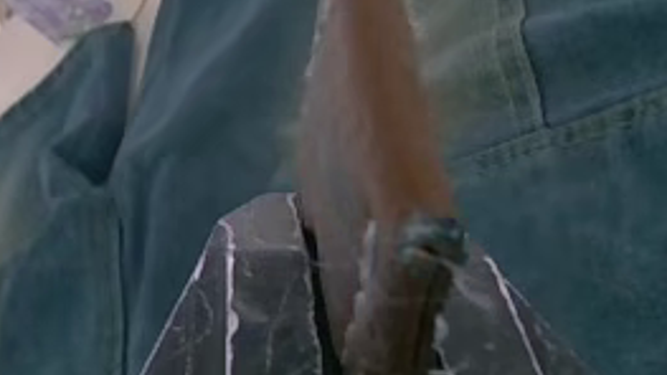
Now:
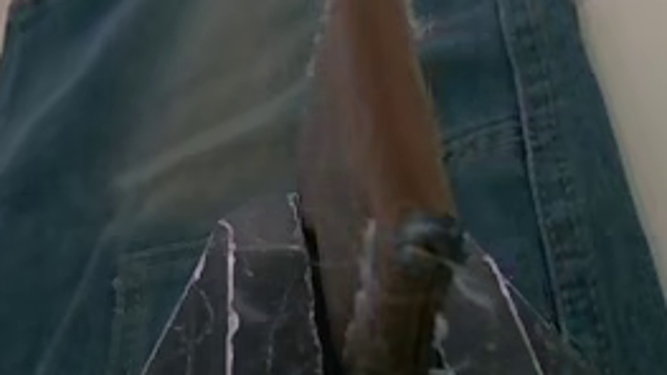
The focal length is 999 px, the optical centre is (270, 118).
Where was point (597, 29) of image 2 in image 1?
out of view
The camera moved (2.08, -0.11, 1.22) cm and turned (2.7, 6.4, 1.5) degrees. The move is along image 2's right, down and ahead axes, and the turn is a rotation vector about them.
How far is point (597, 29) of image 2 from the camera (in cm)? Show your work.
Match in image 1: out of view, so can't triangulate
Depth ≈ 30.7 cm
